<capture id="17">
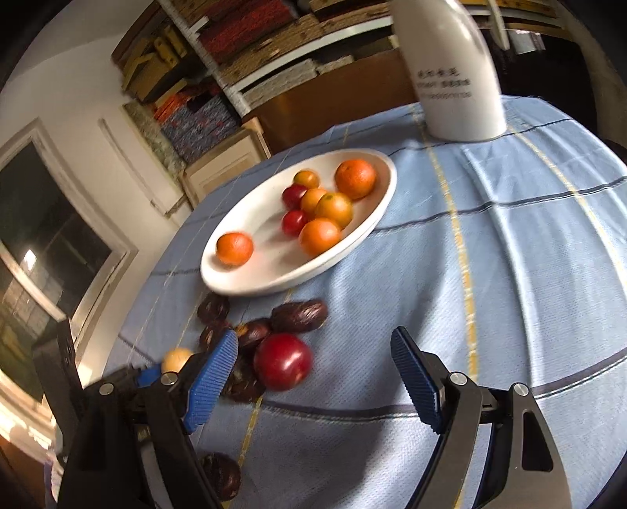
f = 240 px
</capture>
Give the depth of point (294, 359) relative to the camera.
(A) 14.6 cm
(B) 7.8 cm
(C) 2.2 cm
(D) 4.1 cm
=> (A)
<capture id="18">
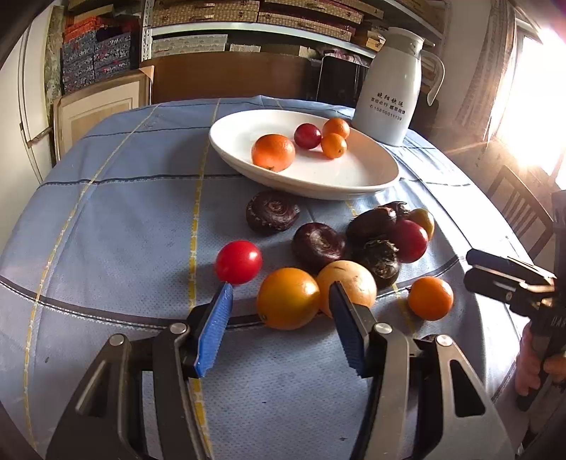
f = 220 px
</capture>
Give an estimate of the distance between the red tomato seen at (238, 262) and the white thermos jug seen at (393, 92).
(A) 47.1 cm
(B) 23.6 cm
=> (A)
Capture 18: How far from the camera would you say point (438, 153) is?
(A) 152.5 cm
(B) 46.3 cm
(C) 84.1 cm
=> (B)
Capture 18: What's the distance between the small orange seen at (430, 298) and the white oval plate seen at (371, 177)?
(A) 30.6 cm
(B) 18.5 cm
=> (B)
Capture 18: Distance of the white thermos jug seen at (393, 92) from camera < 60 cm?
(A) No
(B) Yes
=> (B)
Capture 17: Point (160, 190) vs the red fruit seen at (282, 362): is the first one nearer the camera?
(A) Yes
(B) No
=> (B)
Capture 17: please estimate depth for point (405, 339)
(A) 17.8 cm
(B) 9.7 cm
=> (B)
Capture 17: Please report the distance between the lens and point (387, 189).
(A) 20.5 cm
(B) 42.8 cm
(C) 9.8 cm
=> (A)
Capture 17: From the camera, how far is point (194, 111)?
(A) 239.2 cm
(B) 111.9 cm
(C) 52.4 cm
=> (B)
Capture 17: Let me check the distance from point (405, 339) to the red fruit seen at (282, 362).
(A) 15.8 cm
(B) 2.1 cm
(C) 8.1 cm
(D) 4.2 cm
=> (C)
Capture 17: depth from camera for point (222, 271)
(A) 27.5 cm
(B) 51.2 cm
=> (A)
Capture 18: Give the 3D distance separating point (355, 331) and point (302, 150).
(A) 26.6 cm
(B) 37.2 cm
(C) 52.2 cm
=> (A)
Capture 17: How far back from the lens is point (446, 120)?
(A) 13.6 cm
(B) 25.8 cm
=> (B)
